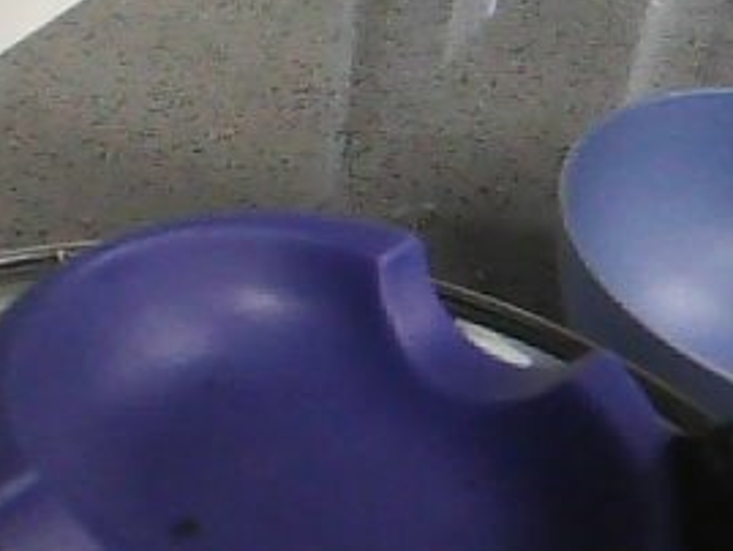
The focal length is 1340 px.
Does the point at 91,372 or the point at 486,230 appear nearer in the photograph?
the point at 91,372

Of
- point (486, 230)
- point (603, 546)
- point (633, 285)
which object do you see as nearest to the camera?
point (603, 546)

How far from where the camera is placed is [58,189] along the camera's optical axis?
1.489 ft

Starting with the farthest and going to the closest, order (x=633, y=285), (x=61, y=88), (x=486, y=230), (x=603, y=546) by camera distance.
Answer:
(x=61, y=88) → (x=486, y=230) → (x=633, y=285) → (x=603, y=546)

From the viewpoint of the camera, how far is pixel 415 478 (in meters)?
0.121

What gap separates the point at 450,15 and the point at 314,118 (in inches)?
4.19

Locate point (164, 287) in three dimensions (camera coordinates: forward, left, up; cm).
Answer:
(12.8, 1.9, -0.1)

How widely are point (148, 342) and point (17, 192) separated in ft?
1.116

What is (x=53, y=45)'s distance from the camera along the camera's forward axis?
0.522 m

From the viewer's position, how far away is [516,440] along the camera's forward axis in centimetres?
12.3

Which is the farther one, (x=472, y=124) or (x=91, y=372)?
(x=472, y=124)

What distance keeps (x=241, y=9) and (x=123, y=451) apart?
46.2 centimetres

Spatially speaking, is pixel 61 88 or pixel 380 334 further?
pixel 61 88

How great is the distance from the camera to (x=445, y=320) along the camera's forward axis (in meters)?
0.133

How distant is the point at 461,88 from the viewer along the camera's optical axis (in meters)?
0.533

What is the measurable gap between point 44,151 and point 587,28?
245mm

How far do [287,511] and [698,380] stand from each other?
0.764 feet

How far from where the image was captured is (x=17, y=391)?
0.369 feet

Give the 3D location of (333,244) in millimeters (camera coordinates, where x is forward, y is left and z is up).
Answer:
(132, 3, 3)

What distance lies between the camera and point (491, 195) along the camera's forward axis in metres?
0.479

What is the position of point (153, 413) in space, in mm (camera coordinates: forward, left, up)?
(122, 19, -12)

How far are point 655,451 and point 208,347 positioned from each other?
0.042 meters

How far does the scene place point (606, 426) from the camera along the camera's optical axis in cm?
11.9
